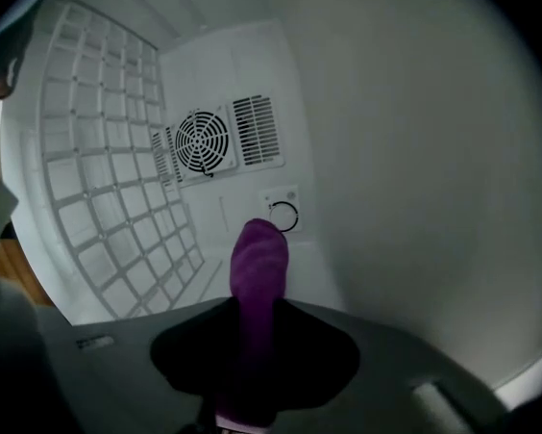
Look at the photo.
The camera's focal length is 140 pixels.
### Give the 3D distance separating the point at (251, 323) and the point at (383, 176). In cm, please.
Approx. 12.1 centimeters

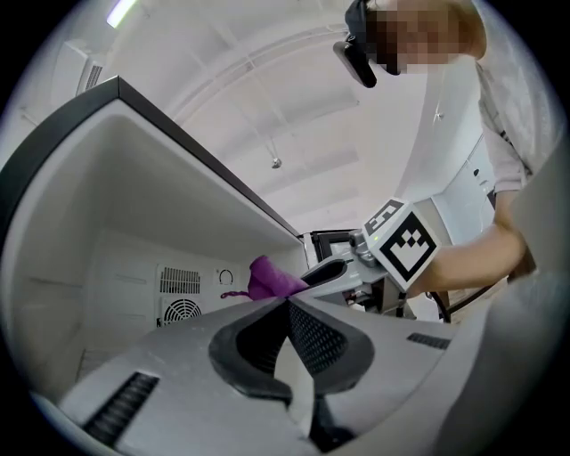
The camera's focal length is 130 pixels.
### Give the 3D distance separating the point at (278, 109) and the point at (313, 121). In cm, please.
Approx. 68.9 centimeters

